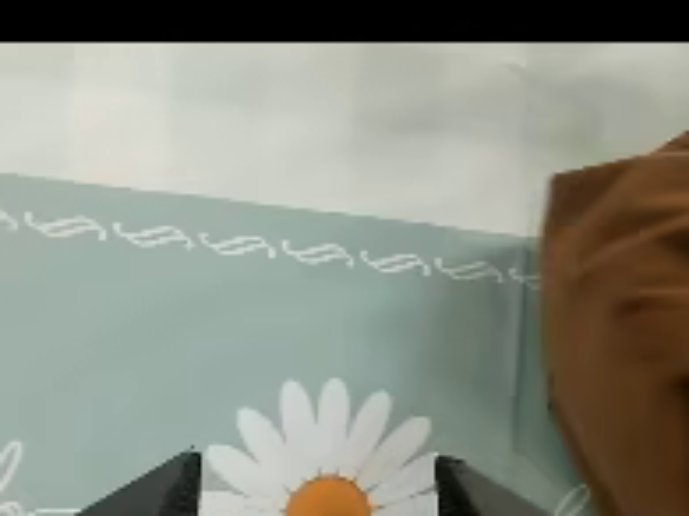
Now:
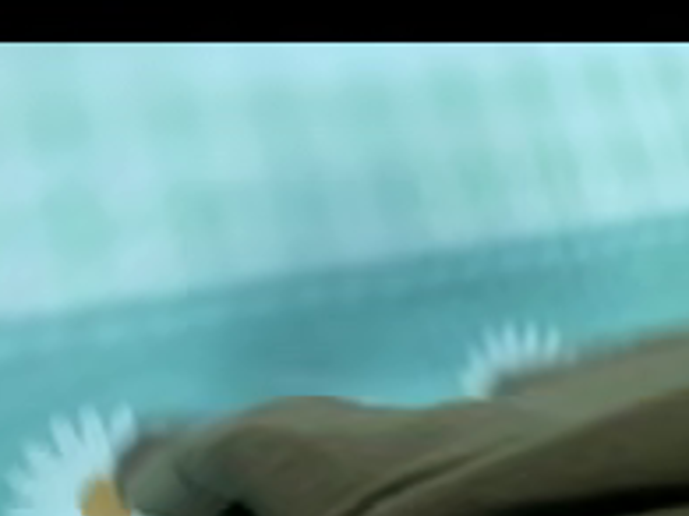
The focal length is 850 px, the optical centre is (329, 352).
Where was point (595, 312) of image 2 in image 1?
out of view
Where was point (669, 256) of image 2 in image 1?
out of view
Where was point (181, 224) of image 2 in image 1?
[527, 140]
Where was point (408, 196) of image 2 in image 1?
out of view
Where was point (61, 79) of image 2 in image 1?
out of view
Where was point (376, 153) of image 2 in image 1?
out of view
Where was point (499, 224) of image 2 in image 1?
out of view
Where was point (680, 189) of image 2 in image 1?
out of view
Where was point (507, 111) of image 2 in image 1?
out of view
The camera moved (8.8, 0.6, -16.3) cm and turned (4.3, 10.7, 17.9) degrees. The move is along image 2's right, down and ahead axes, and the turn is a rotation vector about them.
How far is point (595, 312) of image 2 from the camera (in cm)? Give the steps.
Match in image 1: out of view, so can't triangulate
Depth by eye ≈ 67.9 cm
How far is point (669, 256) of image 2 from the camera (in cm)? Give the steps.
Match in image 1: out of view, so can't triangulate
Depth by eye ≈ 72.2 cm
